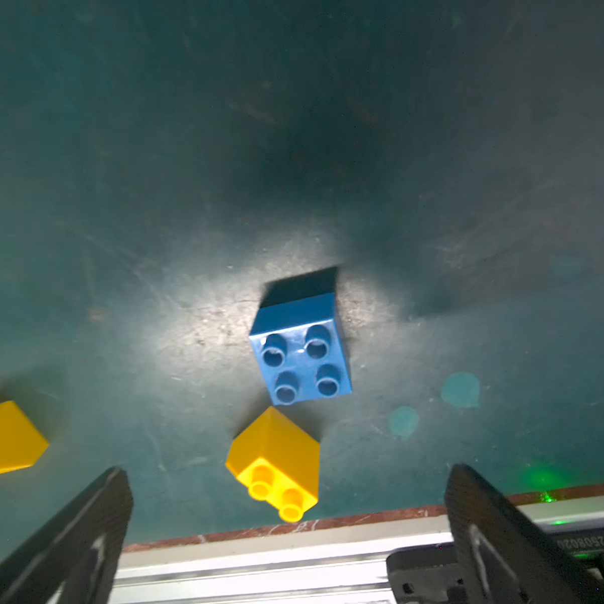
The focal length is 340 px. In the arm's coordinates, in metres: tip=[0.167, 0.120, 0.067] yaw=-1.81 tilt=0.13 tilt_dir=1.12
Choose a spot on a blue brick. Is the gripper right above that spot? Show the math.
Blue brick: pixel (300, 347)
Where the gripper would land: (294, 396)
Offset right in the picture ≈ 0.002 m
Offset up in the picture ≈ 0.018 m
Picture right, in the arm's axes = (cos(yaw), sin(yaw)) = (cos(-1.81), sin(-1.81)) = (-0.237, -0.972)
Picture up, in the arm's axes = (-sin(yaw), cos(yaw)) = (0.972, -0.237)
Move = offset right × picture right + offset up × picture up = 0.002 × (-0.237, -0.972) + 0.018 × (0.972, -0.237) = (0.017, -0.006) m
New position = tip + move = (0.167, 0.120) + (0.017, -0.006) = (0.184, 0.114) m
Distance to move = √(0.017² + (-0.006)²) = 0.018 m
Lined up (within 0.02 m)? 0.018 < 0.02, so yes
